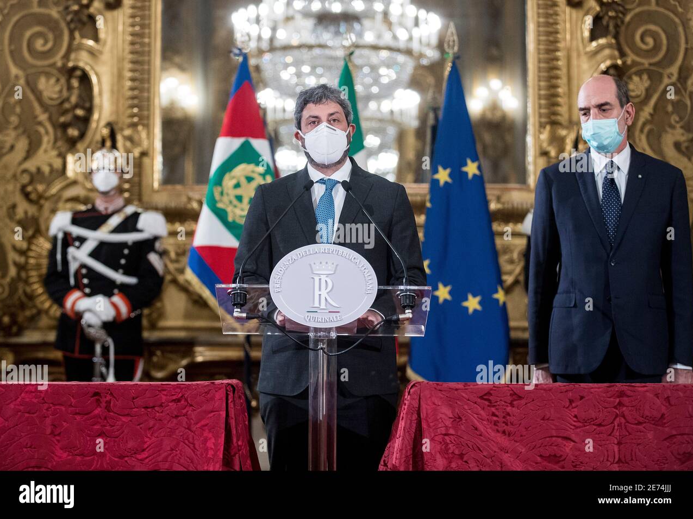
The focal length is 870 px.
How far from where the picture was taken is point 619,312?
8.57ft

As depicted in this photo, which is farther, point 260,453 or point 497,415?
point 260,453

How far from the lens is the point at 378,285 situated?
2.12 meters

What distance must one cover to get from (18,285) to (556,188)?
3.49 metres

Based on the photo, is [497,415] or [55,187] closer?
[497,415]

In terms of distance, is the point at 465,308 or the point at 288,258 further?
the point at 465,308

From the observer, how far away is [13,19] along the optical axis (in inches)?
203

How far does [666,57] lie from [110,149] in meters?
3.30

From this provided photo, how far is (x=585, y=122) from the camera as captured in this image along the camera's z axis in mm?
2767

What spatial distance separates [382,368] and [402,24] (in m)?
3.35

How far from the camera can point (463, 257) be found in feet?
13.6

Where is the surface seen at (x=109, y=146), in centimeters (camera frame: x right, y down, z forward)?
(-135, -65, 496)

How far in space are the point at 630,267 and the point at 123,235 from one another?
2.62m

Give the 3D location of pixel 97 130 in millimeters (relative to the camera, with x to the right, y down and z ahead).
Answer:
(-1456, -757, 5072)

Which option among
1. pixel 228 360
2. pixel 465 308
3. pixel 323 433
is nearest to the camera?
pixel 323 433

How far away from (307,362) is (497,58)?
3563 mm

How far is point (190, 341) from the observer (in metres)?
4.93

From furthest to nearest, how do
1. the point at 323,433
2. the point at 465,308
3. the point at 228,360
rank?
the point at 228,360 > the point at 465,308 > the point at 323,433

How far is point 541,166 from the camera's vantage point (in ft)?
16.9

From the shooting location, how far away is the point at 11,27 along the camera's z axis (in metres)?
5.16

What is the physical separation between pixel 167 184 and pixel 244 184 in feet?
2.84

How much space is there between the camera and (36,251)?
5099 millimetres

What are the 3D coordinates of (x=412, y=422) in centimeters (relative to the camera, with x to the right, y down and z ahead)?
(16, 39, 210)
